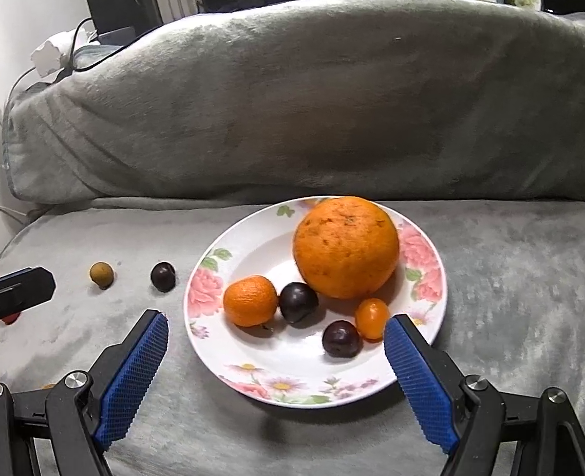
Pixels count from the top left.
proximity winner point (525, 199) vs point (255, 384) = point (255, 384)
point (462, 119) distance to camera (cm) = 23.5
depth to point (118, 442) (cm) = 15.6
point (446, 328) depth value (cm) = 19.1
